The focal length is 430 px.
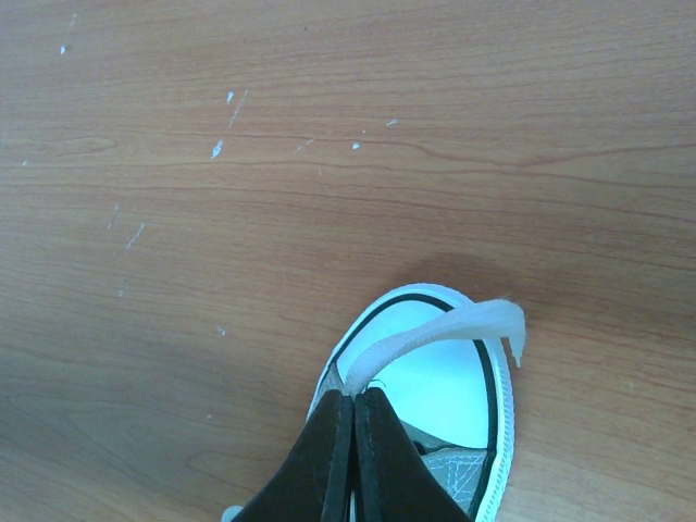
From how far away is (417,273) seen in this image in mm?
222

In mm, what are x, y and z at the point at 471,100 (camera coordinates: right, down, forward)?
(66, -86, 229)

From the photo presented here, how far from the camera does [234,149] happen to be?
282mm

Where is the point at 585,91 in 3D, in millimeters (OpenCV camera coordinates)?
(117, -83, 208)

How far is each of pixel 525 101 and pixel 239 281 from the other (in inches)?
7.44

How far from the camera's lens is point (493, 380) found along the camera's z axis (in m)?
0.17

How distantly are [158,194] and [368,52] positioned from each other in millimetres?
172

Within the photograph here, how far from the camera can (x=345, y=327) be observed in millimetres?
231

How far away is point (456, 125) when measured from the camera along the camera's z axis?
9.03 inches

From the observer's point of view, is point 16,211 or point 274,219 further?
point 16,211

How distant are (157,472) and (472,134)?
269mm

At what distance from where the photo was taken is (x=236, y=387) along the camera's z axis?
24.8 cm

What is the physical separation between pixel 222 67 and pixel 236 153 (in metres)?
0.07

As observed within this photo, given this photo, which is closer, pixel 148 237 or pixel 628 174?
pixel 628 174

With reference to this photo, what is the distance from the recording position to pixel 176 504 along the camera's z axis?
247 mm

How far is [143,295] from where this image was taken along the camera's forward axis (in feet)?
0.94

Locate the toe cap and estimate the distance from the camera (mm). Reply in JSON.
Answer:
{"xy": [446, 397], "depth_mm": 167}

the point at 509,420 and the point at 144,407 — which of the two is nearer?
the point at 509,420
